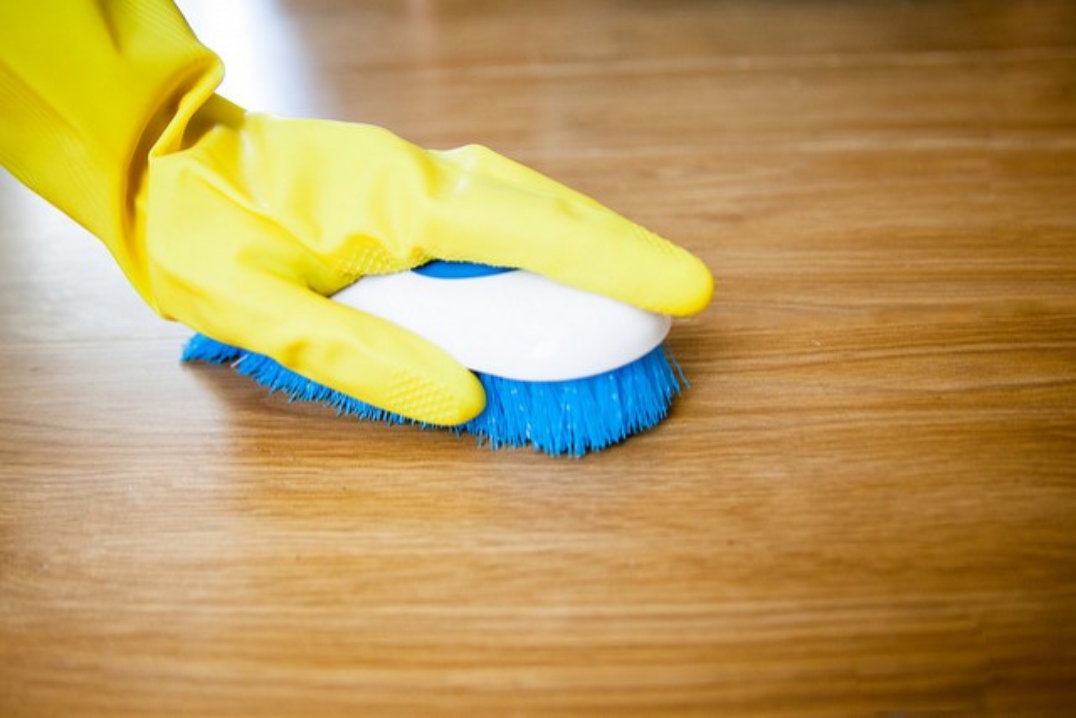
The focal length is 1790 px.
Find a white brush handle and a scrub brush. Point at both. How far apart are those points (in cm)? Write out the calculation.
White brush handle: pixel (511, 322), depth ≈ 52.7 cm
Scrub brush: pixel (510, 352), depth ≈ 52.6 cm
Difference in the image plane ≈ 0.9 cm
Depth difference = 52.7 - 52.6 = 0.1 cm
Total distance = √(difference in the image plane² + depth difference²) = √(0.9² + 0.1²) = 0.9 cm
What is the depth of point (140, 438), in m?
0.567
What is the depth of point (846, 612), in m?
0.489
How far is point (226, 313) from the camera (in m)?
0.533
